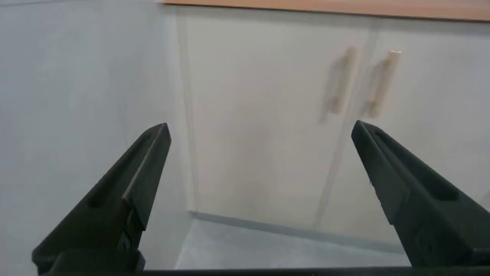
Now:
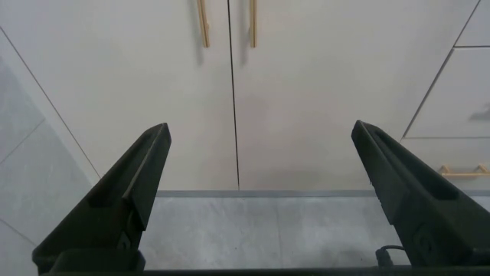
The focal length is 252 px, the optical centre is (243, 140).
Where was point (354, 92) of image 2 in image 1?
[436, 158]
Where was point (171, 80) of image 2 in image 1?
[294, 129]
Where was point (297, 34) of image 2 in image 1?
[402, 111]
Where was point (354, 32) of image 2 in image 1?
[447, 115]
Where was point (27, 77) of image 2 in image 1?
[186, 112]
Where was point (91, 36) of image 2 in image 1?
[249, 92]
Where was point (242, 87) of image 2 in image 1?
[347, 142]
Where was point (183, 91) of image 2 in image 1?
[299, 139]
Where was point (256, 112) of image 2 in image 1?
[351, 162]
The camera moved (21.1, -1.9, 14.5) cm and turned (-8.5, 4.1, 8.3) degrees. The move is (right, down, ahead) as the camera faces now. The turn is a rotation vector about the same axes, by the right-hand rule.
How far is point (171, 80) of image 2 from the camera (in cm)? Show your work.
In image 1: (294, 129)
Lens distortion: small
Without the rotation = (294, 129) rotated by (8.5, -4.1, -8.3) degrees = (271, 85)
Disparity in x = 271 - 171 = 100 px
Pixels from centre = 271 - 243 = 28 px
Depth = (focal length * move right - pixels from centre * move ahead) / disparity = (252 * 21.1 - 28 * 14.5) / 100 = (5317.2 - 406) / 100 = 4911.2 / 100 = 49.1 cm
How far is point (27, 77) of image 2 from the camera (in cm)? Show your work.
In image 1: (186, 112)
Lens distortion: small
Without the rotation = (186, 112) rotated by (8.5, -4.1, -8.3) degrees = (159, 83)
Disparity in x = 159 - 27 = 132 px
Pixels from centre = 159 - 243 = -84 px
Depth = (focal length * move right - pixels from centre * move ahead) / disparity = (252 * 21.1 - (-84) * 14.5) / 132 = (5317.2 - (-1218)) / 132 = 6535.2 / 132 = 49.5 cm
